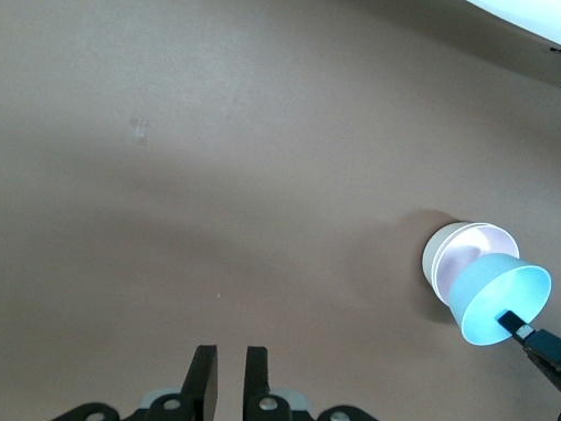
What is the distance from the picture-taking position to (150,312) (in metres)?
0.525

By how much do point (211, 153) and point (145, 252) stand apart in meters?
0.143

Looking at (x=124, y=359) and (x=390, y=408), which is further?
(x=390, y=408)

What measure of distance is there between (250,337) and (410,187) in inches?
11.31

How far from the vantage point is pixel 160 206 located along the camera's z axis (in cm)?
49.9

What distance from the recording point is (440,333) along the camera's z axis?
628mm

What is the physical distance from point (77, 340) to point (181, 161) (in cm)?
25.6

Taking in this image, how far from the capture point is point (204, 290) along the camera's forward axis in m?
0.534

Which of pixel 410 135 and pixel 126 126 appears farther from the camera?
pixel 410 135

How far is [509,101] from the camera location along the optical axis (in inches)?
22.38

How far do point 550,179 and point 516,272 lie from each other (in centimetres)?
18.7

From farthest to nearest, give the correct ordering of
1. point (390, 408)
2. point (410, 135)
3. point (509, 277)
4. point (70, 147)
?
point (390, 408) → point (410, 135) → point (509, 277) → point (70, 147)

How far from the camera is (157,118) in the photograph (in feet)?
1.564

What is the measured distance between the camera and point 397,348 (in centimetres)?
61.8

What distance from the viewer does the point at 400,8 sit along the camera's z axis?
51.0 cm

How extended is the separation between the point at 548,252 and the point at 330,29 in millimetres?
450

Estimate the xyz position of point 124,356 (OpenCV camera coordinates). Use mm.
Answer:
(-198, 184, 530)

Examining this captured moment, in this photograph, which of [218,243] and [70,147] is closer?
[70,147]

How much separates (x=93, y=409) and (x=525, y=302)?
53.9 cm

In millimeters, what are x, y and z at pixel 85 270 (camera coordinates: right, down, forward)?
(-232, 71, 495)

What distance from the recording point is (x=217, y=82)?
483 millimetres

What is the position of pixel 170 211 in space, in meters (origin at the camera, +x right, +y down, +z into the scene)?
(-0.131, 0.001, 0.503)

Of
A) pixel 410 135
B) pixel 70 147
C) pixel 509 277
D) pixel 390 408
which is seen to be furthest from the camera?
pixel 390 408
